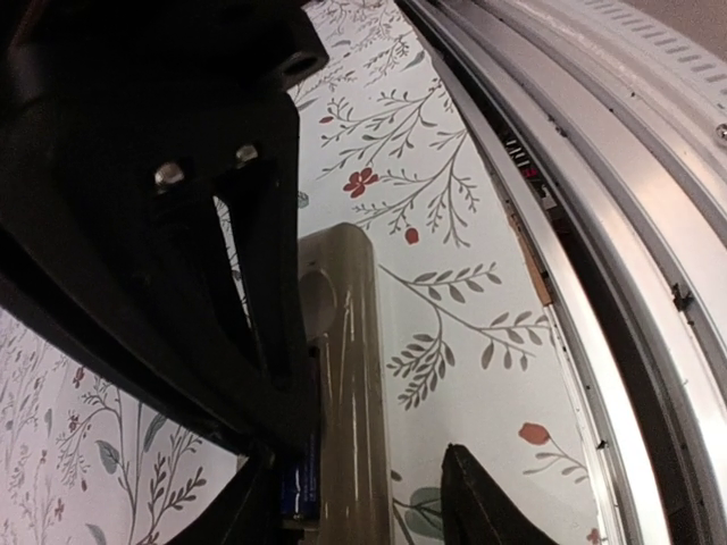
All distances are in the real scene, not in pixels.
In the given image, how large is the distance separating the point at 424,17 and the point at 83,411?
0.408 meters

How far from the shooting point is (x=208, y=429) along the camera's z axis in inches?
2.98

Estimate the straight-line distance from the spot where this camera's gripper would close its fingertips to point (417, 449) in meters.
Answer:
0.020

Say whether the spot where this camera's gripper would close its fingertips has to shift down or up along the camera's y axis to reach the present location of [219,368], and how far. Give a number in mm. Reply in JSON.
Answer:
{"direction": "up", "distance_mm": 34}

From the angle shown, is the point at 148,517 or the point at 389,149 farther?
the point at 389,149

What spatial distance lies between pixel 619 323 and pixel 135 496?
0.696 feet

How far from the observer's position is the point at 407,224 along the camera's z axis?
15.6 cm

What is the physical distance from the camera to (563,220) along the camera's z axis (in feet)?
0.460

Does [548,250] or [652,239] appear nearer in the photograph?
[652,239]

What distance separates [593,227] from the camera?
0.394ft

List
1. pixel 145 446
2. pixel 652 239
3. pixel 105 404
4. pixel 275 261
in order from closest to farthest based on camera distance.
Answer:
pixel 275 261
pixel 652 239
pixel 145 446
pixel 105 404

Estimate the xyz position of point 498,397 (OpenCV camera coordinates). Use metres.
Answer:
(0.040, 0.038, 0.103)

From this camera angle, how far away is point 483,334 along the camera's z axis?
0.116 metres

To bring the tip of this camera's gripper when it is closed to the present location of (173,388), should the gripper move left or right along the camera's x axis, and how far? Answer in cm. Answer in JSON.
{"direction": "left", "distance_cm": 3.8}

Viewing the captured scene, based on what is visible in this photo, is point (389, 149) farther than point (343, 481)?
Yes

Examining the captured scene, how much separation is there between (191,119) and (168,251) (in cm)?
2.3

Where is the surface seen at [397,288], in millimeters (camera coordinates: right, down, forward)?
(13, 8, 140)

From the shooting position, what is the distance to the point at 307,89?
287mm

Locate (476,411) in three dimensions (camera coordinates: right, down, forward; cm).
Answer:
(3.3, 4.2, 10.3)

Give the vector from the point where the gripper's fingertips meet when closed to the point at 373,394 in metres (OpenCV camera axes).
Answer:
(0.003, -0.016, 0.012)

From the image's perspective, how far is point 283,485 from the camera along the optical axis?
0.290 ft

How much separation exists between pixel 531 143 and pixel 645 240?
0.071 meters

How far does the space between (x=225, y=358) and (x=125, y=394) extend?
16.2 centimetres

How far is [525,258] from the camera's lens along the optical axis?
12.4cm

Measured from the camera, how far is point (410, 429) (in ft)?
0.357

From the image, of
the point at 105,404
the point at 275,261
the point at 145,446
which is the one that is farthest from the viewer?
the point at 105,404

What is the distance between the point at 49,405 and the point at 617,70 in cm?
42.3
